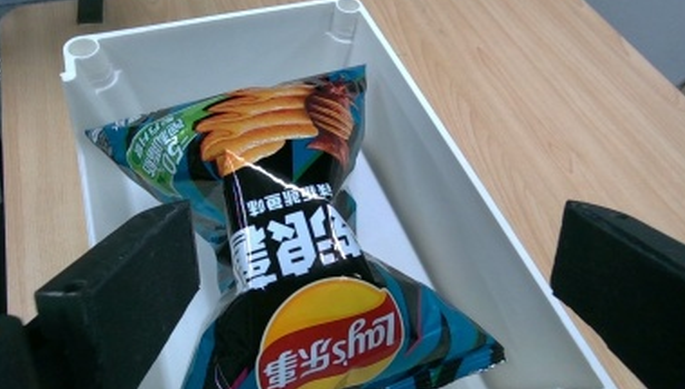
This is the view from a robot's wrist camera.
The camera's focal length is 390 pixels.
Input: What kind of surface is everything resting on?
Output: A light wood-grain tabletop.
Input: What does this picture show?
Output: A shiny black and blue bag of Lay's chips lies in a white plastic bin, with black gripper jaws on either side of the view.
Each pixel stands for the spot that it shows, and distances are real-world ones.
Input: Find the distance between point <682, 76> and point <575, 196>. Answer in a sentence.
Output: The estimated distance from point <575, 196> to point <682, 76> is 123.2 centimeters.
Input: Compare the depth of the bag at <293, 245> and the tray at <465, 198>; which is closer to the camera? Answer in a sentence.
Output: Of the bag at <293, 245> and the tray at <465, 198>, the lower depth value goes to the bag.
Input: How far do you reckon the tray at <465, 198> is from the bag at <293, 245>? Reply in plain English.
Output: Straight-line distance, the tray at <465, 198> to the bag at <293, 245>: 11.7 centimeters.
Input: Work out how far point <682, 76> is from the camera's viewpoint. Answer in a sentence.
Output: Point <682, 76> lies at roughly 116.3 centimeters from the camera.
